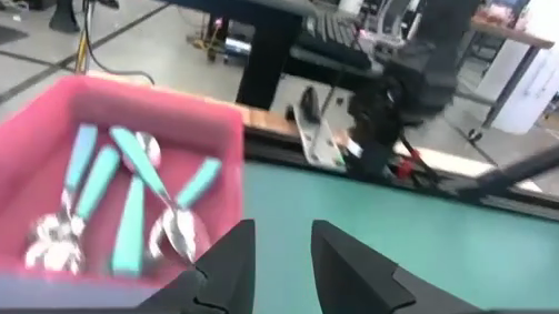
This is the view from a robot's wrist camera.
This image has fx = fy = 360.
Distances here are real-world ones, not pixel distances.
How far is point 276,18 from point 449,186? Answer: Estimated: 0.461 m.
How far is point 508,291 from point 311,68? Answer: Estimated: 0.548 m.
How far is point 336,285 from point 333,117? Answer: Estimated: 0.480 m.
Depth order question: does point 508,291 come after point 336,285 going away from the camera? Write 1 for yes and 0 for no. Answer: 1
